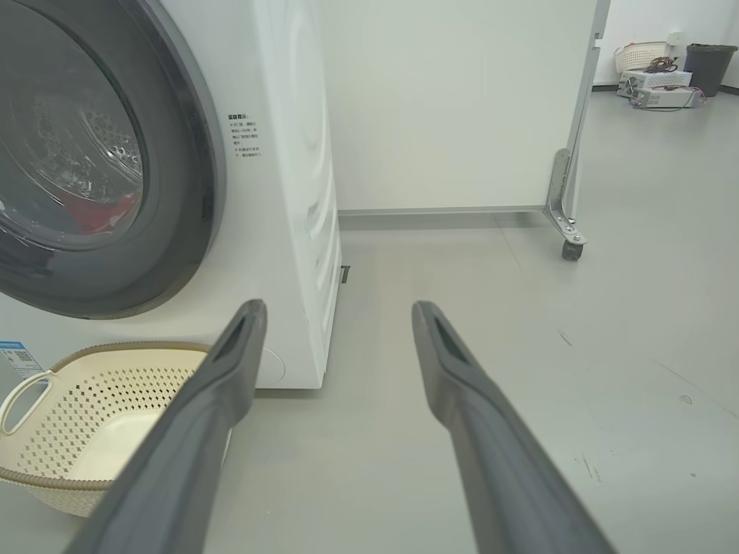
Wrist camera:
1. I want to know how far the point at <242, 459> is from the camera. Tell me briefly.
21.5 inches or so.
2. Guess how far the point at <384, 156> is from the lens. Answer in a sentence.
Its depth is about 40.7 inches.
3. Between the point at <729, 71> and the point at <615, 322>, what's closest to the camera? Answer in a sentence.
The point at <615, 322> sits closer.
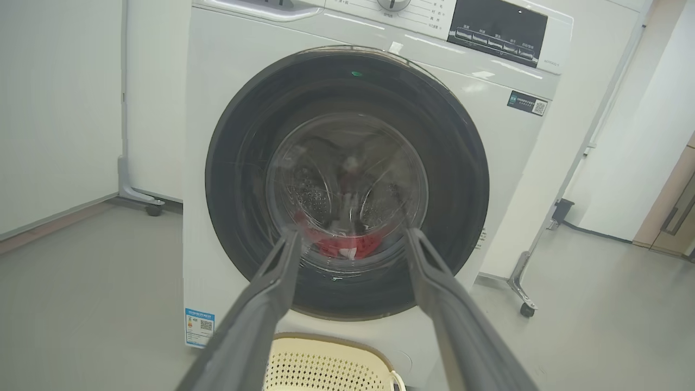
4. I want to know how far the point at <446, 332> is from the camera. Tell me briefly.
2.8 inches or so.
5. Guess how far the point at <206, 151> is from the lens. Answer in a sentence.
Its depth is about 18.5 inches.
6. Between the point at <70, 41> and the point at <323, 69>, what's closest to the camera? Answer in a sentence.
The point at <323, 69> sits closer.
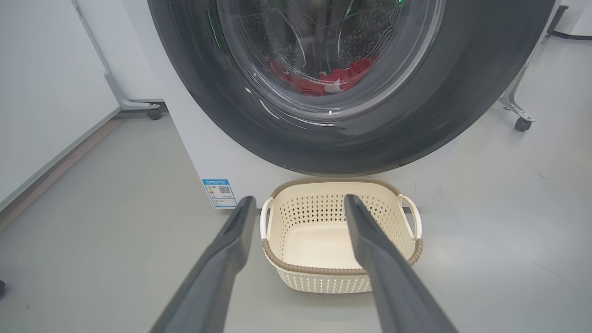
7. I want to know how far the point at <523, 233> is from the camera. Tell me briefly.
22.4 inches or so.
8. Guess how far the point at <263, 273> is from the lens. Answer in a sentence.
Its depth is about 20.7 inches.
9. Between the point at <410, 190> and the point at <281, 308>, what's closest to the camera? Answer in a sentence.
The point at <281, 308> sits closer.
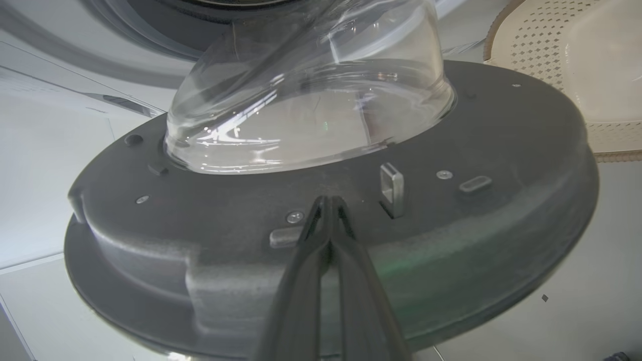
10. I want to know how far the point at <80, 50> is from the camera. Tell me briefly.
9.5 inches or so.
11. Guess how far the point at <486, 12> is from the lens. Answer in a sentence.
Its depth is about 13.0 inches.
12. Between the point at <79, 92> and the point at <48, 84>, what's closest to the camera? Answer in a sentence.
The point at <48, 84> sits closer.
